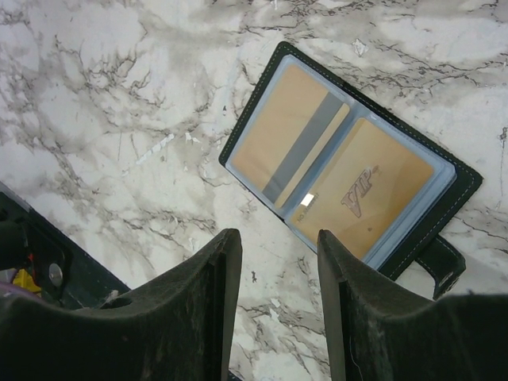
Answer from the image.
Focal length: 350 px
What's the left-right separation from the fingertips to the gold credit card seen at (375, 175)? right 6 cm
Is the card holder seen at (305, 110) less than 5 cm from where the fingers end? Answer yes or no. no
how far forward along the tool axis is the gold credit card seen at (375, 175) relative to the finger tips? 6 cm
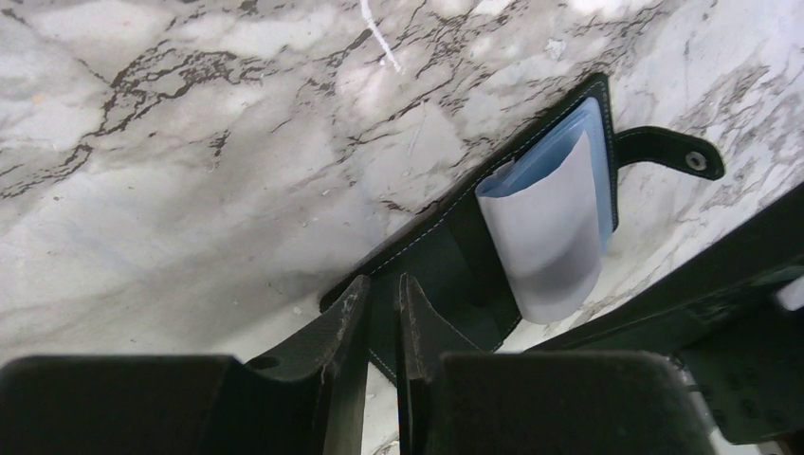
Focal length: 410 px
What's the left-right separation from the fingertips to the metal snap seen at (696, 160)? right 14 cm
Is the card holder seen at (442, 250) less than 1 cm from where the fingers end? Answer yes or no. no
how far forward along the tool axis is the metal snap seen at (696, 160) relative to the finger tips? 6 cm
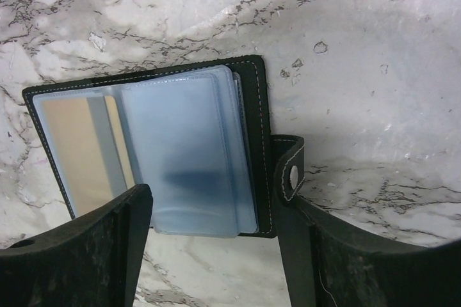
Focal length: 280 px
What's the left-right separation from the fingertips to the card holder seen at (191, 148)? left 1 cm
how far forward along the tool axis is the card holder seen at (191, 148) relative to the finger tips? 2 cm
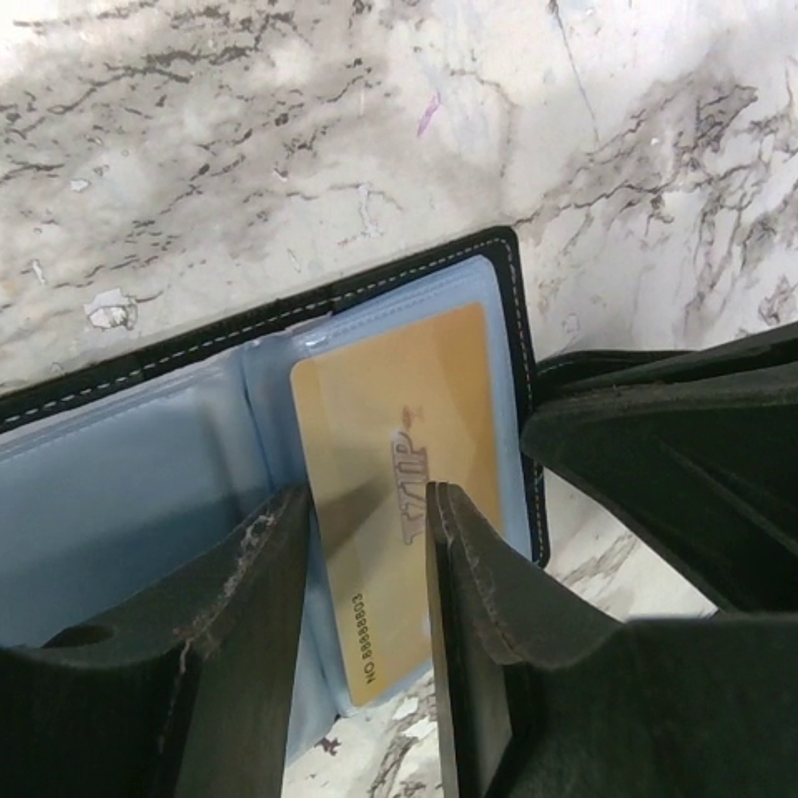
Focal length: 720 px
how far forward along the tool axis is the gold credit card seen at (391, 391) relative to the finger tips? 2 cm
